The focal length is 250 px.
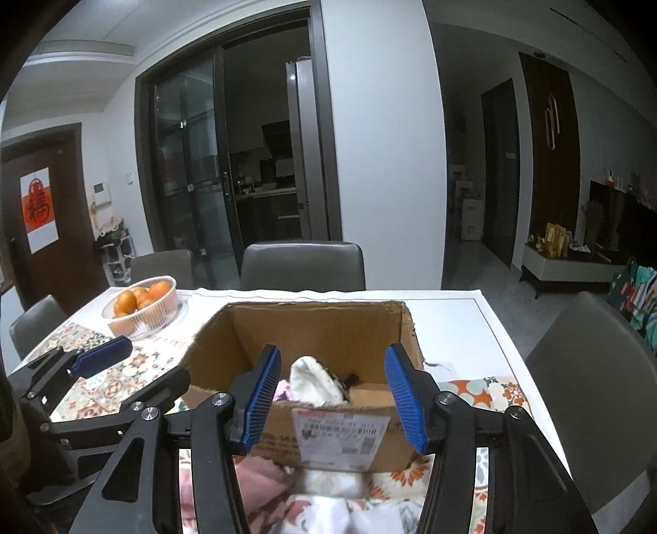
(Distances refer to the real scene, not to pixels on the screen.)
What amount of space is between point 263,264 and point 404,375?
661 mm

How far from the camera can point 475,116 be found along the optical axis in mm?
2487

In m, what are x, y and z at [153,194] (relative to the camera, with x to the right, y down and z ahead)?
(-1.442, -0.718, 1.579)

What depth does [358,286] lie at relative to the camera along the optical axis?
643 millimetres

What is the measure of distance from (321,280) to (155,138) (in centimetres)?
188.7

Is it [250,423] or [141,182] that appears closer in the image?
[250,423]

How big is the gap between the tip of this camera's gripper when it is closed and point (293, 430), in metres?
0.111

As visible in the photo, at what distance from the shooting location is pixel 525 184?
5.800 ft

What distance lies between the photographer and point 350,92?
41.26 inches

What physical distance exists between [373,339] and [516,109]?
111.24 inches

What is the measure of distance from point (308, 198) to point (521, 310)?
6.032ft

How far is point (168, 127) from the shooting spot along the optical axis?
134.8 centimetres

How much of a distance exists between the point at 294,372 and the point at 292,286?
40.6 cm

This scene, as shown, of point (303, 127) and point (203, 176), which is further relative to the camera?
point (203, 176)

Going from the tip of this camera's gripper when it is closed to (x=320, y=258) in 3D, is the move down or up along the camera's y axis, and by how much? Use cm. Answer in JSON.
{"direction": "up", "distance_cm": 10.3}

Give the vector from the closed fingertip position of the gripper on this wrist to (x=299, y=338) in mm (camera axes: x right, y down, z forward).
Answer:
(-43, 36, 193)

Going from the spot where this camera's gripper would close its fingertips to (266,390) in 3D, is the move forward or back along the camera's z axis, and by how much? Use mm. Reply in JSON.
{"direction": "back", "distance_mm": 41}

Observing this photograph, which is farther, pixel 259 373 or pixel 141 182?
pixel 141 182

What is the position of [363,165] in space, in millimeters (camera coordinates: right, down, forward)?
(163, -618, 1224)

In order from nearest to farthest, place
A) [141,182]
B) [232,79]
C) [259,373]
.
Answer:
[259,373] → [141,182] → [232,79]

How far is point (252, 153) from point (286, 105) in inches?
37.10

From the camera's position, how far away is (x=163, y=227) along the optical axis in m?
1.735

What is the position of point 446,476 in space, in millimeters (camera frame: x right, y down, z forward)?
(29, 49, 45)

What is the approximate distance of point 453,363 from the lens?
376mm

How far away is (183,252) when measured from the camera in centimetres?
77.6

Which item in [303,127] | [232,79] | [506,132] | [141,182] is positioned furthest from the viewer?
[232,79]

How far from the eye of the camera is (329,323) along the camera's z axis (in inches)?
12.02
